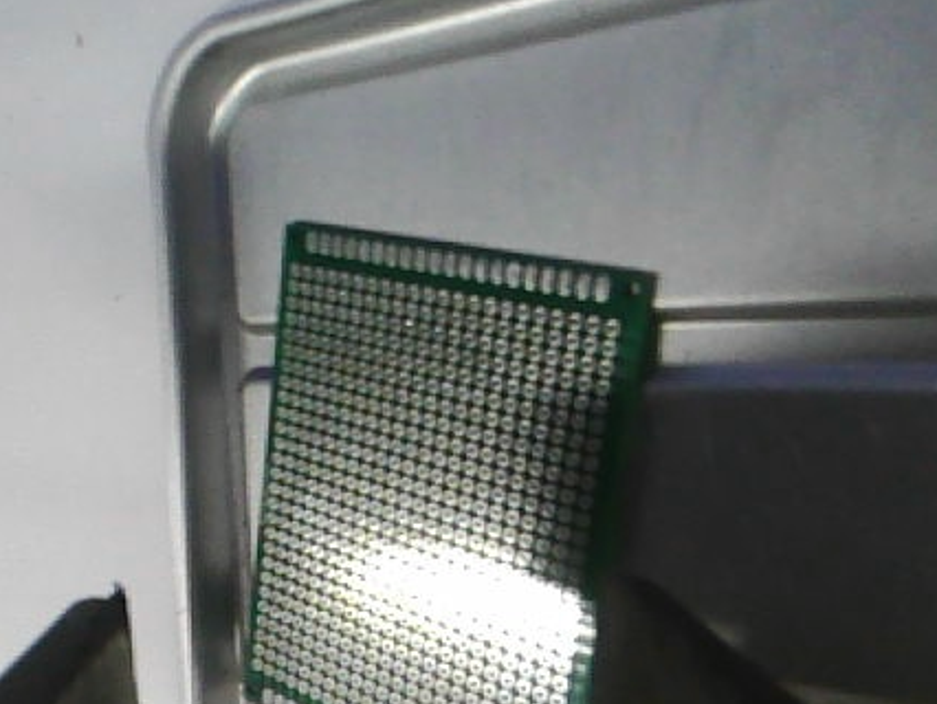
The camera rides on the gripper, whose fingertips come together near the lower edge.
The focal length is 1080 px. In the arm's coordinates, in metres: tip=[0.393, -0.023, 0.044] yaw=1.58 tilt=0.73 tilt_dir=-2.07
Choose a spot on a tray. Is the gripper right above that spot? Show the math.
Tray: at (766, 91)
Spot straight below the gripper: (539, 601)
Gap right in the picture ≈ 0.032 m
Gap up in the picture ≈ 0.063 m
Picture right, in the arm's axes = (cos(yaw), sin(yaw)) = (cos(1.58), sin(1.58)) = (-0.009, 1.000)
Picture up, in the arm's axes = (-sin(yaw), cos(yaw)) = (-1.000, -0.009)
Move = gap right × picture right + gap up × picture up = 0.032 × (-0.009, 1.000) + 0.063 × (-1.000, -0.009) = (-0.063, 0.031) m
New position = tip + move = (0.393, -0.023) + (-0.063, 0.031) = (0.330, 0.008) m
Length of the move = √((-0.063)² + 0.031²) = 0.070 m
Lined up (within 0.02 m)? 0.070 ≥ 0.02, so no
